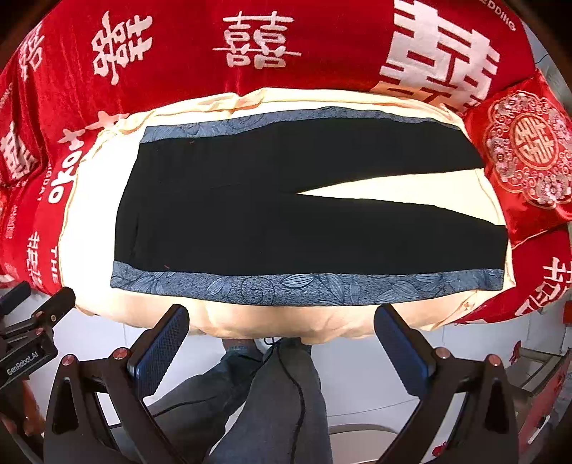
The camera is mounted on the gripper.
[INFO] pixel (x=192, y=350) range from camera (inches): 30.9
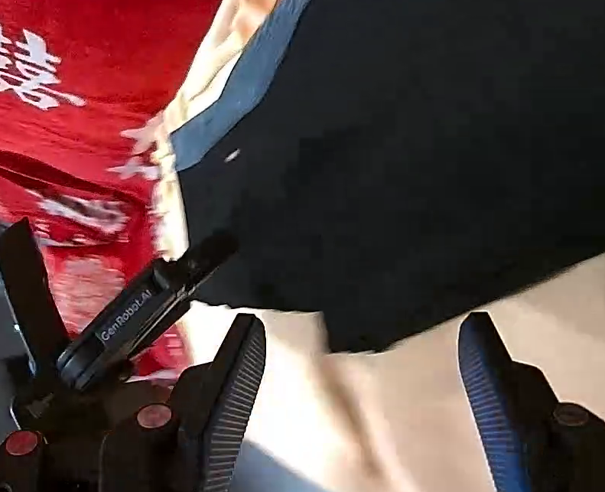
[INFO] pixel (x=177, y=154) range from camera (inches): 20.8
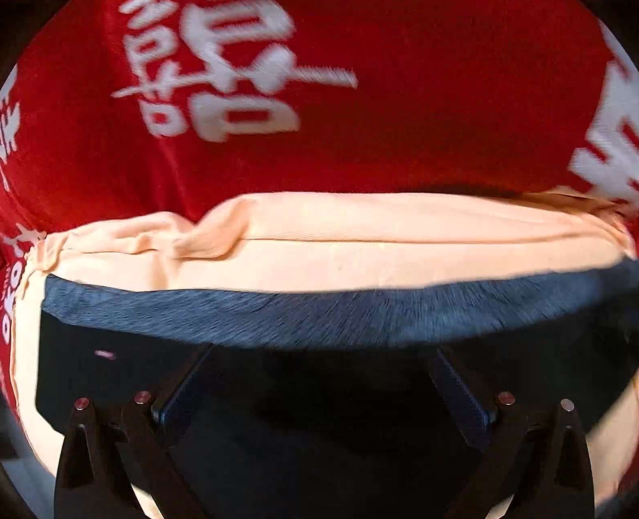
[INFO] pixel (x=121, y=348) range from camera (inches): 5.9
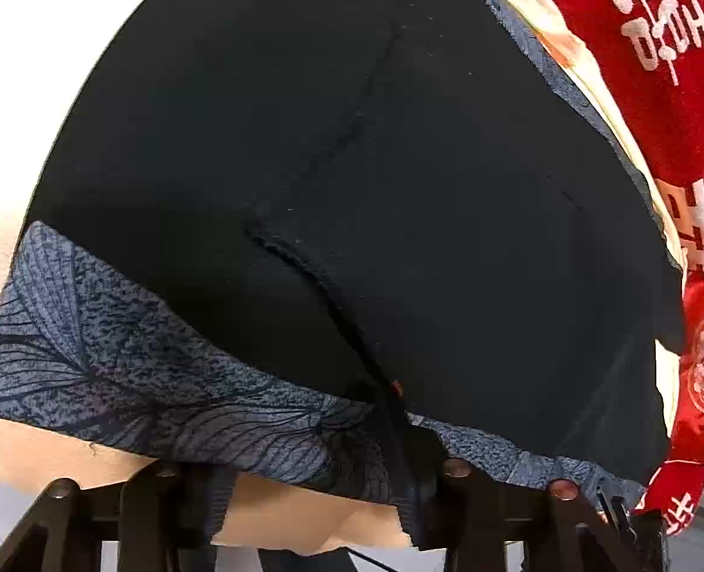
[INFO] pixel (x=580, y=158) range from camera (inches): 9.3
